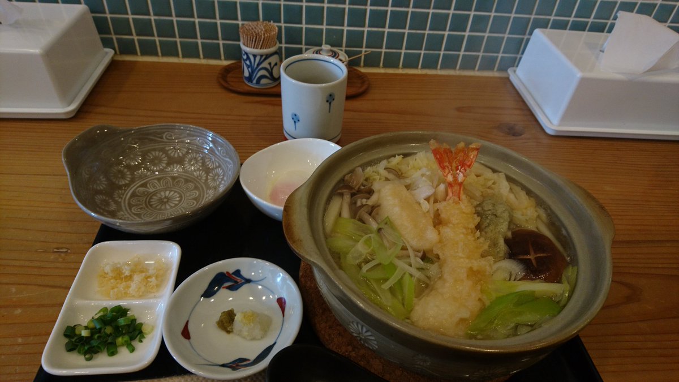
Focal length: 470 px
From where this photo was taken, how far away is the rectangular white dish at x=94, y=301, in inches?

12.2 inches

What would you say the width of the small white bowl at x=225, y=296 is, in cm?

9.4 centimeters

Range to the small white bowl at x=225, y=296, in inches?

12.7 inches

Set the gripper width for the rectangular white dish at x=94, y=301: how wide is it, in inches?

2.7 inches

